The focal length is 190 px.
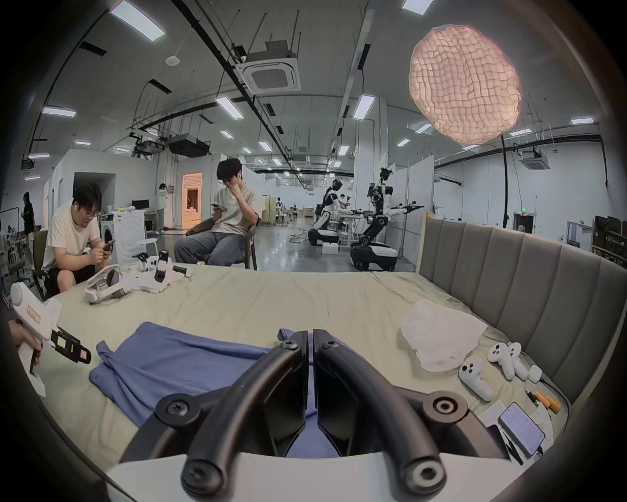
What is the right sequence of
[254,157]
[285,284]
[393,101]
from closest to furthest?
[285,284] < [393,101] < [254,157]

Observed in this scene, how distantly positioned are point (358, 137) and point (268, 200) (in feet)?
13.46

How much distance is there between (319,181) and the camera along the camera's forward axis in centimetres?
722.5

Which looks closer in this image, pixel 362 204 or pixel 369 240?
pixel 369 240

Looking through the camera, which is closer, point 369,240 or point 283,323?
point 283,323

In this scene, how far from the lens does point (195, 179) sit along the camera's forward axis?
246.29 inches

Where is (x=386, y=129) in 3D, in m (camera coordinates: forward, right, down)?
(5.142, 2.470, -4.156)

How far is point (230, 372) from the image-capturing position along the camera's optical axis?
326mm

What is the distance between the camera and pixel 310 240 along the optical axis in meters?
4.26

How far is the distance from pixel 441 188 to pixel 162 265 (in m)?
9.79

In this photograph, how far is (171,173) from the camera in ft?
18.81

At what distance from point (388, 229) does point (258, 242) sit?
10.332ft

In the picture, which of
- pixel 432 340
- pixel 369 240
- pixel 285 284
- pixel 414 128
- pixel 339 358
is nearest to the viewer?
pixel 339 358

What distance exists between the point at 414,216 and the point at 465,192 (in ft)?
18.95

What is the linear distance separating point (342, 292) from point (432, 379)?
0.52 metres

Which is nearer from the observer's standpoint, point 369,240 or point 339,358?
point 339,358

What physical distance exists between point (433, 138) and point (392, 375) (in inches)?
336.50

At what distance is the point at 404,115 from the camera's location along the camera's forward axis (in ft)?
16.96

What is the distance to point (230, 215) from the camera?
149.6 centimetres

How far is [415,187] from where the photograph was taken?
107.68 inches

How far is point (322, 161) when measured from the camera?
24.388 feet

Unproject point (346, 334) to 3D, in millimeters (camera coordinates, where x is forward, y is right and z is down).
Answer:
(502, 96, 240)

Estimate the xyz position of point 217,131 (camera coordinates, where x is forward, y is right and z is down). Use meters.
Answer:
(5.912, -3.943, -4.896)
